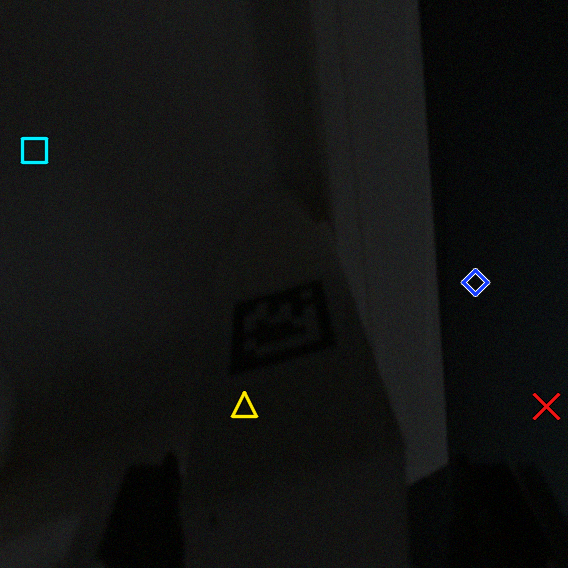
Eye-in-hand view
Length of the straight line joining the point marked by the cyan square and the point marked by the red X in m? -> Around 0.202 meters, point to point.
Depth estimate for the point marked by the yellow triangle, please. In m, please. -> It's 0.068 meters away.
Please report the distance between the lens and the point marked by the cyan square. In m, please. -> 0.131 meters.
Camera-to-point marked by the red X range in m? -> I'd estimate 0.168 meters.
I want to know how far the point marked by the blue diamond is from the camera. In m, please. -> That's 0.155 meters.
